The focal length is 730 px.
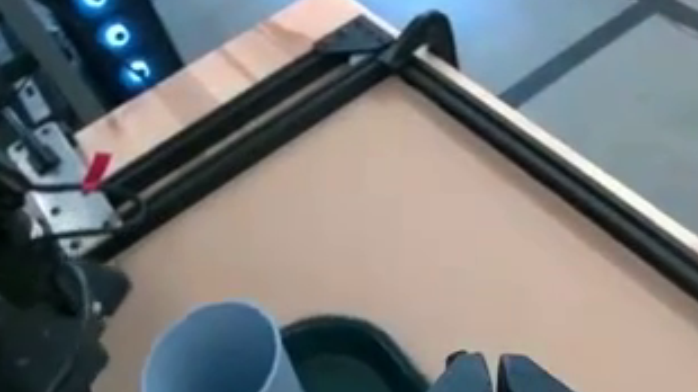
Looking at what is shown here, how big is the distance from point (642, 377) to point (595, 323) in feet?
0.17

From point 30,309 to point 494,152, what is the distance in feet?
1.26

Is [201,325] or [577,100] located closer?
[201,325]

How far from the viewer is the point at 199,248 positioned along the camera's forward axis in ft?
2.17

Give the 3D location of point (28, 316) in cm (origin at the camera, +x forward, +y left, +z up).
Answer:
(44.3, 18.4, -7.1)

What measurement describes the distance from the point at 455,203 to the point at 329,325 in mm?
157

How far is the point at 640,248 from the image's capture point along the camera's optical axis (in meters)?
0.52

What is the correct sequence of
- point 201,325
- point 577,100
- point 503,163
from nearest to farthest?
point 201,325, point 503,163, point 577,100

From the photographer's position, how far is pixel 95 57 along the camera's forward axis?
2273mm

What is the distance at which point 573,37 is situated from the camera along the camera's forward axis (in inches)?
81.60

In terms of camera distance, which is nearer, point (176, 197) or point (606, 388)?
point (606, 388)

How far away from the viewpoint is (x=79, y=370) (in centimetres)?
43.4

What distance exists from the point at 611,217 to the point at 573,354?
0.11m

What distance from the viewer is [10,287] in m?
0.49

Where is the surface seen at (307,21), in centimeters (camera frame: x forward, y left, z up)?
(83.7, 4.2, 18.8)

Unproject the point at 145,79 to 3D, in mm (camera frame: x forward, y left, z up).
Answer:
(2378, 611, 346)

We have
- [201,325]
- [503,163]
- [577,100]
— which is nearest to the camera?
[201,325]

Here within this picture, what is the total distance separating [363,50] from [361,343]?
0.34 meters

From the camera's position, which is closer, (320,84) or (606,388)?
(606,388)

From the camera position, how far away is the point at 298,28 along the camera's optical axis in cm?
83.0

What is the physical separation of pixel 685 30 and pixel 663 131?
39.5 centimetres

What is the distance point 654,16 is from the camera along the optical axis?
2.00 m

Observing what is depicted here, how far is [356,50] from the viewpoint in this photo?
29.82 inches
